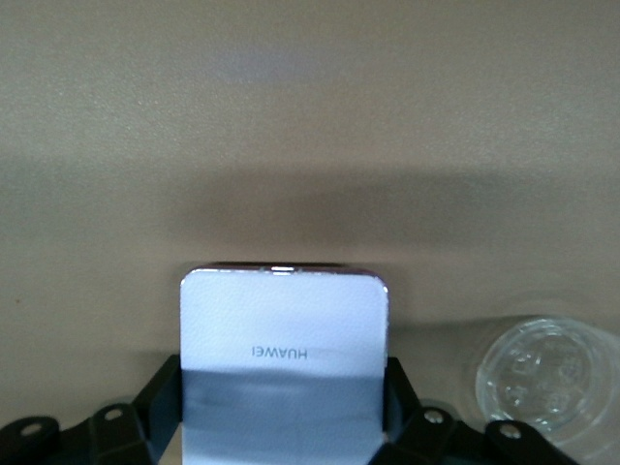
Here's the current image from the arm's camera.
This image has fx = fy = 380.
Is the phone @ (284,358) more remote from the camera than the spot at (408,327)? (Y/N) N
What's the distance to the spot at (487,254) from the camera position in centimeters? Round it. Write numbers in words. Fifteen centimetres
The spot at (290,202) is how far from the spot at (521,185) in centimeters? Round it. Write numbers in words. Nine centimetres
